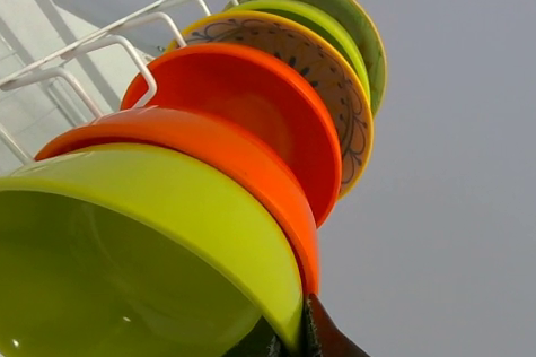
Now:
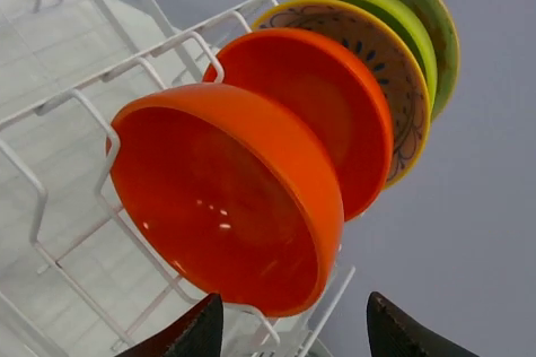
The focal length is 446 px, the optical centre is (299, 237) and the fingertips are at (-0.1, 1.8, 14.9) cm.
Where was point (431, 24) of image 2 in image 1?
[359, 41]
